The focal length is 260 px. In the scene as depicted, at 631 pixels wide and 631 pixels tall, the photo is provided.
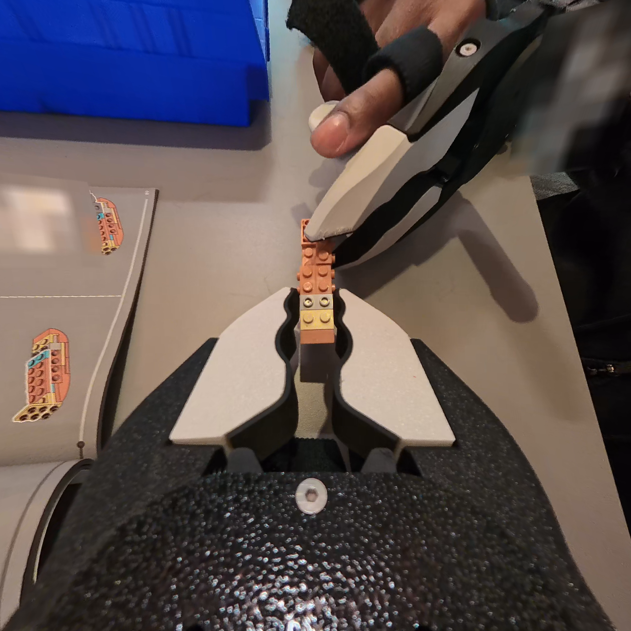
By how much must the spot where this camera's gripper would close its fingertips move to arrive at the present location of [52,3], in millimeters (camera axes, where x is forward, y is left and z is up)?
(18, 159, 178)

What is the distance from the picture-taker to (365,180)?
0.113m

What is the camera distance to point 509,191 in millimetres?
258

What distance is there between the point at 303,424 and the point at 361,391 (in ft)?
0.310

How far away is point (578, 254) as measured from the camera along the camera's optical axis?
0.753ft

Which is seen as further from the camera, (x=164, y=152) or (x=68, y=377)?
(x=164, y=152)

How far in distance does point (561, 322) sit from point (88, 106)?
419 millimetres

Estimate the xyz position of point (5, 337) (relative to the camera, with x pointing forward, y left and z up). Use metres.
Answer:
(0.147, 0.172, -0.012)

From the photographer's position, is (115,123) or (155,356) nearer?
(155,356)

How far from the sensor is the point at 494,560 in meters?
0.042

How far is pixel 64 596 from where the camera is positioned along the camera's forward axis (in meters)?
0.038

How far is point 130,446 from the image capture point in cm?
6.0

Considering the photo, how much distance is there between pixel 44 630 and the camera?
0.116ft

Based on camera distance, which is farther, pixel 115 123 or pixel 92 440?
pixel 115 123

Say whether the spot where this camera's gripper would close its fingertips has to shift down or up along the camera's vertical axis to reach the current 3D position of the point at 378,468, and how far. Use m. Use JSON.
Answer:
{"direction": "down", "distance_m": 0.044}

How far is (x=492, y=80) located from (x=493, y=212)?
15.5 centimetres

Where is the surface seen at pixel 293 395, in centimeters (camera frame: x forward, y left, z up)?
(8.0, 0.7, -2.4)

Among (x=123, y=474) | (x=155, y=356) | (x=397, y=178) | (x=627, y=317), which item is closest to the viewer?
(x=123, y=474)

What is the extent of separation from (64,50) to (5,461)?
260mm

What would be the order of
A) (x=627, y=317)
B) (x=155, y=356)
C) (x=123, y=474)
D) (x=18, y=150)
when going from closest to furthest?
(x=123, y=474), (x=155, y=356), (x=627, y=317), (x=18, y=150)

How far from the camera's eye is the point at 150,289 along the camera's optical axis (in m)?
0.176

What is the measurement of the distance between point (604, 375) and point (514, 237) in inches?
4.93

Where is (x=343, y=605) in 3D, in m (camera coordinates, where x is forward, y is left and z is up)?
(0.038, -0.004, -0.041)

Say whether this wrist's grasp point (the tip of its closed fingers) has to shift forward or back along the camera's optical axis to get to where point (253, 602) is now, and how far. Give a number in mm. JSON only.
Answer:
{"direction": "back", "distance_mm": 105}

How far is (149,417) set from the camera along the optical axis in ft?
0.218

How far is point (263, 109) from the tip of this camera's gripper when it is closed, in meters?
0.231

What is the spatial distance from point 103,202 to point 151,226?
40mm
